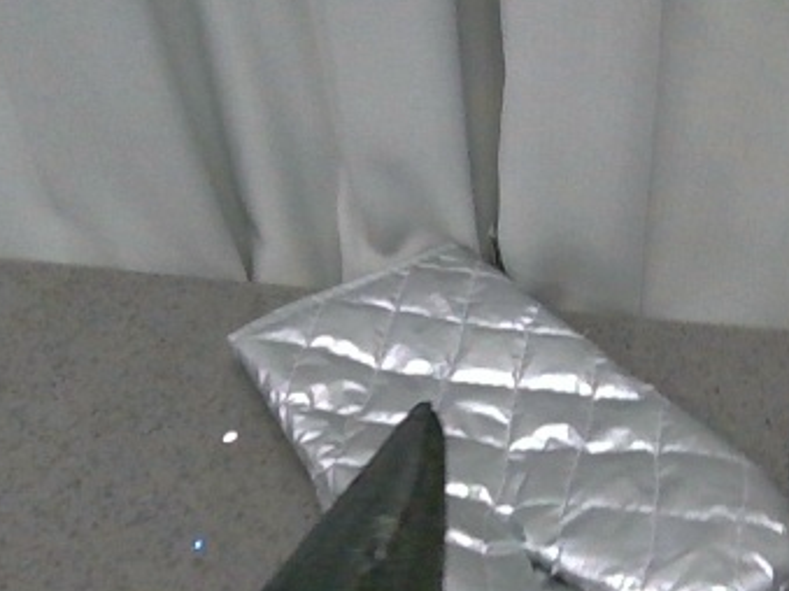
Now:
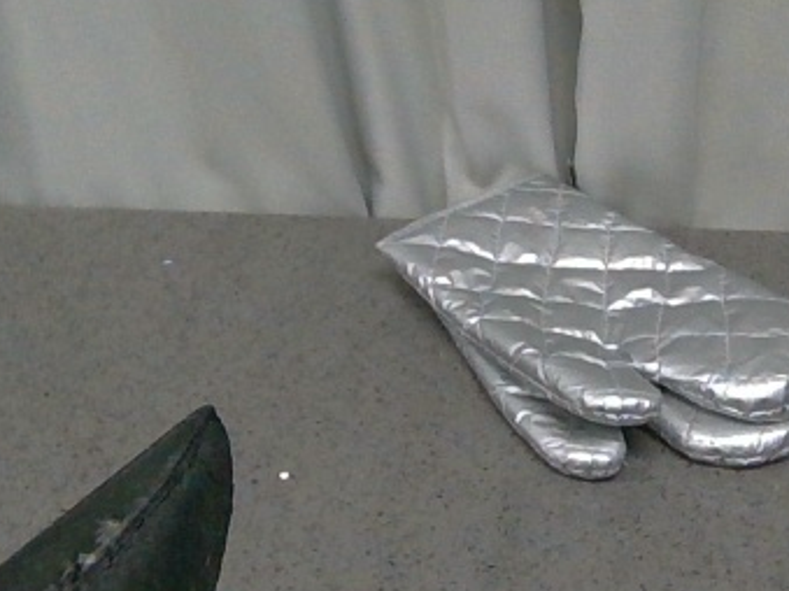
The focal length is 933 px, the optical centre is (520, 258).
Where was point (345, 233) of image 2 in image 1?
[211, 304]
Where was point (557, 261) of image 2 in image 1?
[455, 373]
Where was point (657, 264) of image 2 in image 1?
[581, 386]
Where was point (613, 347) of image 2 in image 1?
[506, 511]
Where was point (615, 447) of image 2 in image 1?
out of view
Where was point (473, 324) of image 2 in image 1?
[326, 469]
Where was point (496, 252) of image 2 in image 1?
[380, 356]
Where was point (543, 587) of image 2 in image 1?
out of view
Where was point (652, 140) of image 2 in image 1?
[593, 214]
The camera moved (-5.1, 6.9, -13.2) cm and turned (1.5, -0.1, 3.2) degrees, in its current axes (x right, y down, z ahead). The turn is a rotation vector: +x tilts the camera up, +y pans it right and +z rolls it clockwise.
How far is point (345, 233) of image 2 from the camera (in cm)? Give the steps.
Same point in image 1: (211, 304)
Lens distortion: small
Without the rotation = (211, 304) rotated by (-1.5, 0.1, -3.2) degrees = (216, 346)
Disparity in x = 216 - 345 = -129 px
Pixels from centre = 216 - 520 = -304 px
Depth = (focal length * move right - pixels from centre * move ahead) / disparity = (933 * (-5.1) - (-304) * (-13.2)) / (-129) = (-4758.3 - 4012.8) / (-129) = -8771.1 / (-129) = 68.0 cm
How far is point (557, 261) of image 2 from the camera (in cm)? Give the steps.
Same point in image 1: (455, 373)
Lens distortion: small
Without the rotation = (455, 373) rotated by (-1.5, 0.1, -3.2) degrees = (464, 401)
Disparity in y = 401 - 261 = 140 px
Pixels from centre = 401 - 258 = 143 px
Depth = (focal length * move down - pixels from centre * move ahead) / disparity = (933 * 6.9 - 143 * (-13.2)) / 140 = (6437.7 - (-1887.6)) / 140 = 8325.3 / 140 = 59.5 cm
